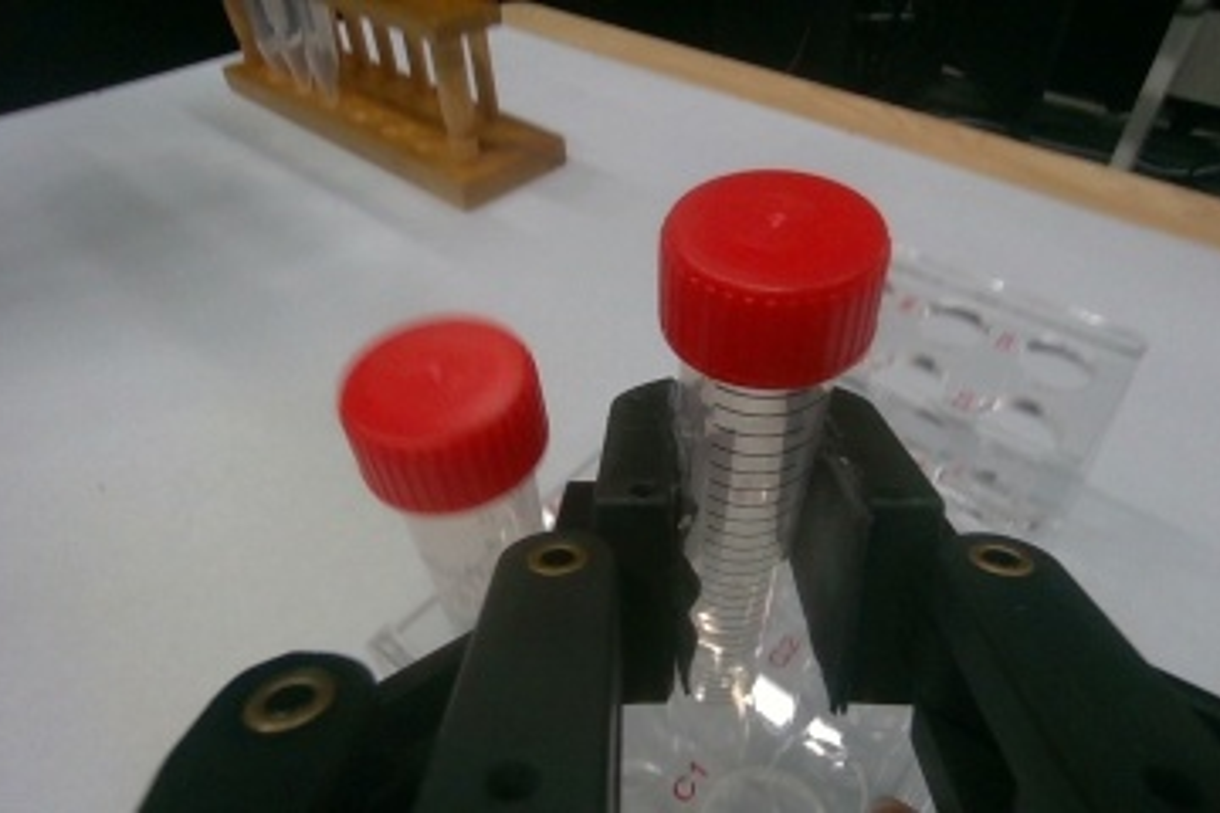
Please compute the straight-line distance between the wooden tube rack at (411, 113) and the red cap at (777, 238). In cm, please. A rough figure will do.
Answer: About 41 centimeters
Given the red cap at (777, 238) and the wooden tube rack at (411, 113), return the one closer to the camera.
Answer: The red cap
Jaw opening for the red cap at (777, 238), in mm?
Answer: About 16 millimeters
